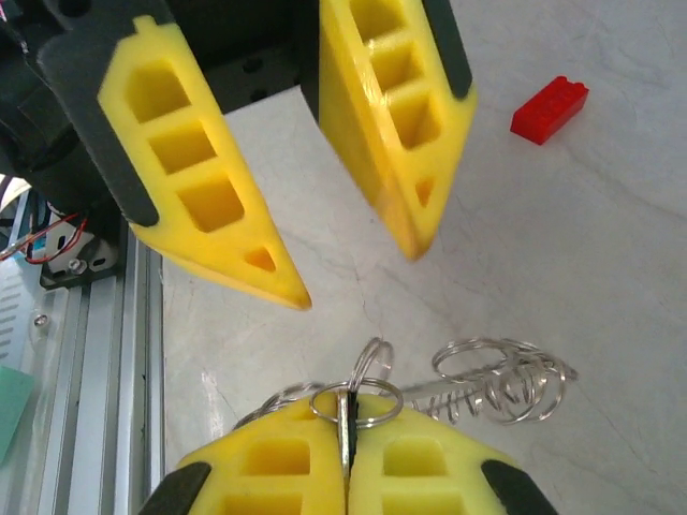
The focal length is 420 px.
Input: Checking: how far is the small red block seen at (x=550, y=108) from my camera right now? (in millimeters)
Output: Roughly 352 mm from the viewpoint.
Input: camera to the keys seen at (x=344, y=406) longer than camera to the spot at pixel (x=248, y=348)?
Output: No
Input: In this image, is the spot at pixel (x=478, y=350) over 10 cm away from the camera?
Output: Yes
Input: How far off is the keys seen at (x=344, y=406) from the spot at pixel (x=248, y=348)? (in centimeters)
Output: Best guess: 22.7 cm.
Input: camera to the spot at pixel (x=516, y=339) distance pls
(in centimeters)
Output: 27.0 cm.
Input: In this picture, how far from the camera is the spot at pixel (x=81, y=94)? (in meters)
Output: I'd say 0.078 m.
